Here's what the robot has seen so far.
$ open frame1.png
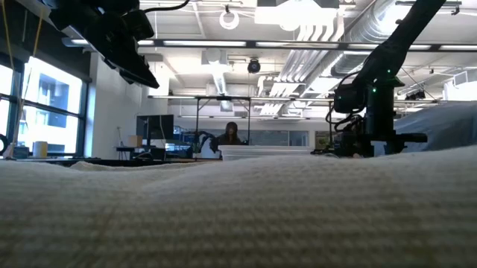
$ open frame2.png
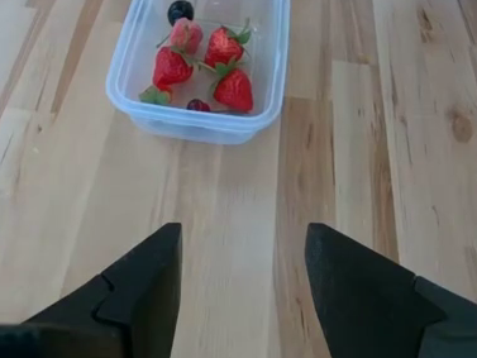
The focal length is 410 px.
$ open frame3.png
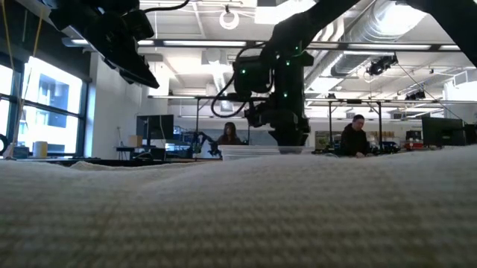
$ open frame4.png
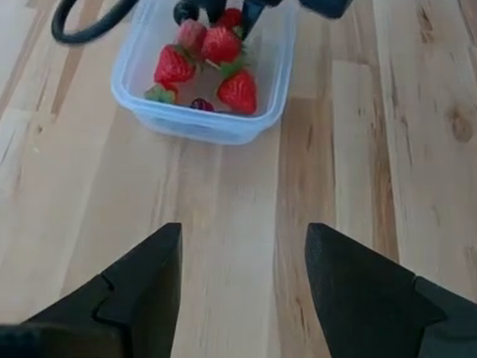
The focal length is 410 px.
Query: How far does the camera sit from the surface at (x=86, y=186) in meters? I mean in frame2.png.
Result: 0.287
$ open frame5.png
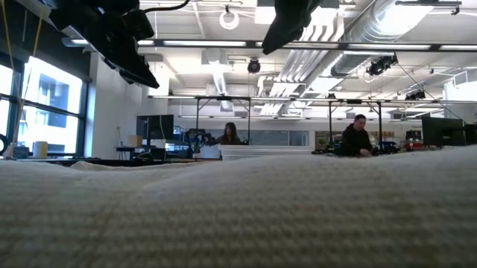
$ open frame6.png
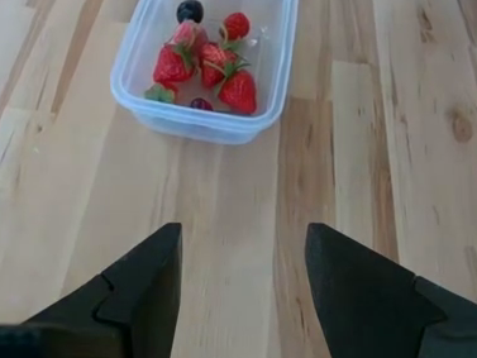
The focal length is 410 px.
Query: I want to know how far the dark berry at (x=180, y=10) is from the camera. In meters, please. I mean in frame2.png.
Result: 0.355
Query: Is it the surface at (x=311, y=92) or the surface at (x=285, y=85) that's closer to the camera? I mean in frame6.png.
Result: surface at (x=285, y=85)
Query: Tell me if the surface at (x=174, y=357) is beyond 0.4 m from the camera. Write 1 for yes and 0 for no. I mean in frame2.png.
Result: 0
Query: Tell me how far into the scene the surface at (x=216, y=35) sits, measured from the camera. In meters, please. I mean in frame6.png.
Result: 0.362
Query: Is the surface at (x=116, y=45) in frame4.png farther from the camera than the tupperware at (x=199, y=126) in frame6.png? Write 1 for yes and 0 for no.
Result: 1
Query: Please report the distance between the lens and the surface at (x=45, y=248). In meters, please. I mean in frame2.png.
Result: 0.264
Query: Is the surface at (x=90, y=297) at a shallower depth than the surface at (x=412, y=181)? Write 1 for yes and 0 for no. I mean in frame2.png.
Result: 1
